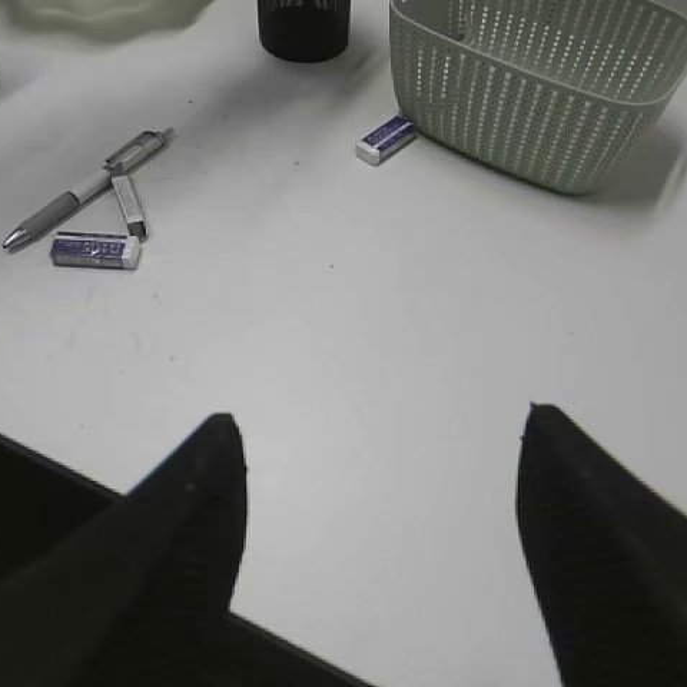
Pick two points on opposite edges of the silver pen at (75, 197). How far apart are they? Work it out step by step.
Real size ≈ 14.3 cm
Edges: (6, 248), (169, 128)
Size in pixels = √((169 - 6)² + (248 - 128)²) = 202 px
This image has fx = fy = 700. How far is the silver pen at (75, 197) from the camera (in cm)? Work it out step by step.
Depth = focal length · real size / size in pixels = 700 · 14.3 / 202 = 49.6 cm
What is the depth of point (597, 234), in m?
0.492
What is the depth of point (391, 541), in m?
0.343
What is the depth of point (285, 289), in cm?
43.6
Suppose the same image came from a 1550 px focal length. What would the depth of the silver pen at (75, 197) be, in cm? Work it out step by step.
Depth = focal length · real size / size in pixels = 1550 · 14.3 / 202 = 109.7 cm
